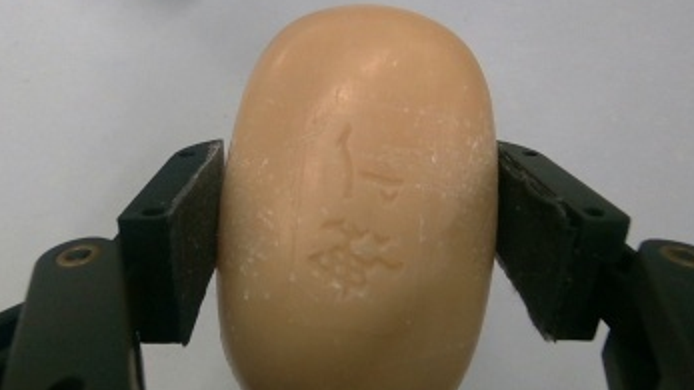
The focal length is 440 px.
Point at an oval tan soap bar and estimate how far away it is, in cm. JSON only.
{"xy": [359, 205], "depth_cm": 8.0}
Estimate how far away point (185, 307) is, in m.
0.08
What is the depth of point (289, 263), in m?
0.08
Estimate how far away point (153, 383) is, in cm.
17.5
